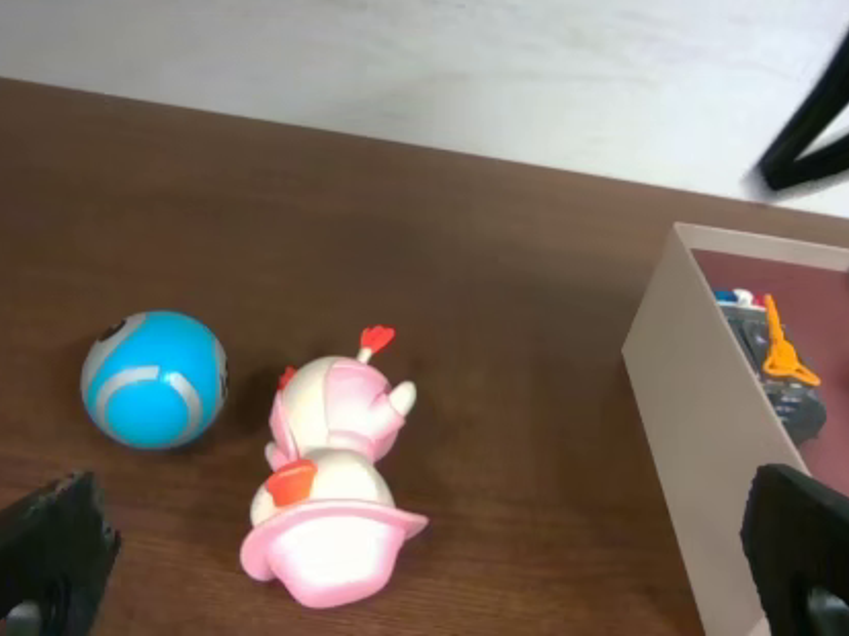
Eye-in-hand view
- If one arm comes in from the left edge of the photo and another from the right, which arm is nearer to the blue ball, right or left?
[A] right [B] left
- [B]
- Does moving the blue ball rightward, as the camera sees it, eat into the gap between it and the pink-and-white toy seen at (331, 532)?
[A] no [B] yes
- [B]
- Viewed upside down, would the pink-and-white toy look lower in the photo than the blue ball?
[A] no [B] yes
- [A]
